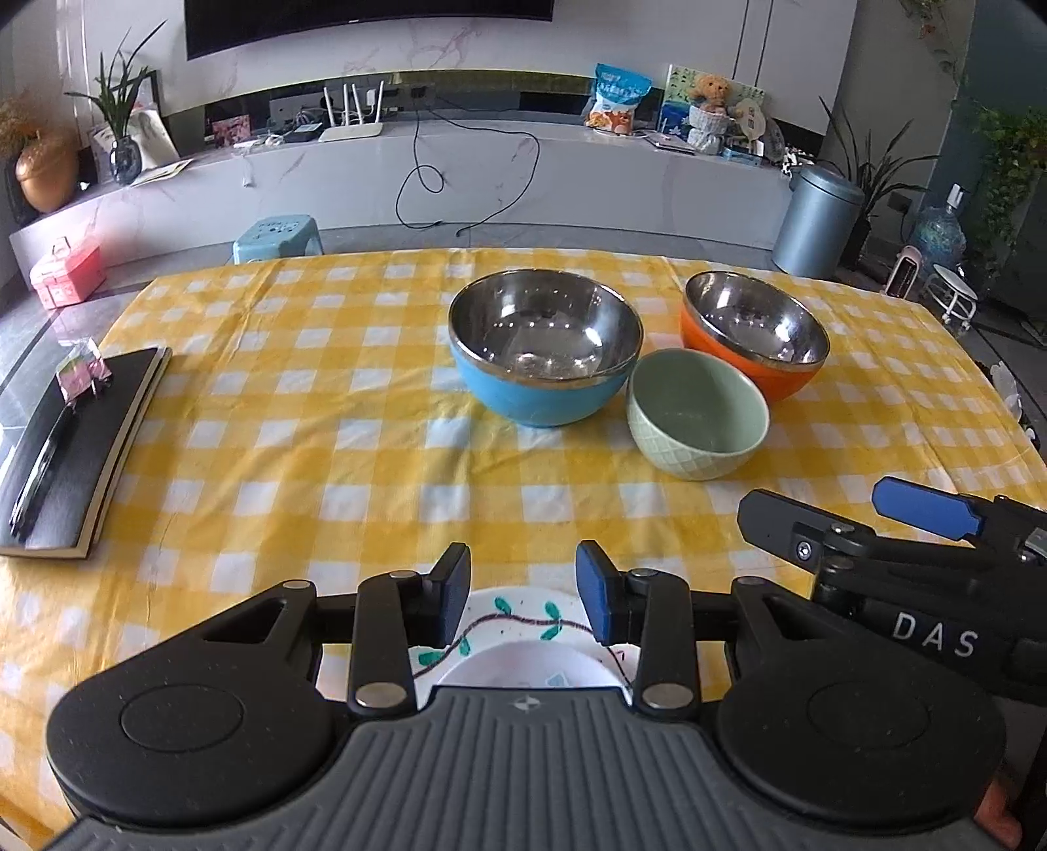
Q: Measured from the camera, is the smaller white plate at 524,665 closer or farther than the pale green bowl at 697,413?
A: closer
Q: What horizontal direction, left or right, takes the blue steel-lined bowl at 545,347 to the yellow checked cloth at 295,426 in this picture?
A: left
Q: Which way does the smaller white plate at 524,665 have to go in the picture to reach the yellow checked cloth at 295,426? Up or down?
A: up
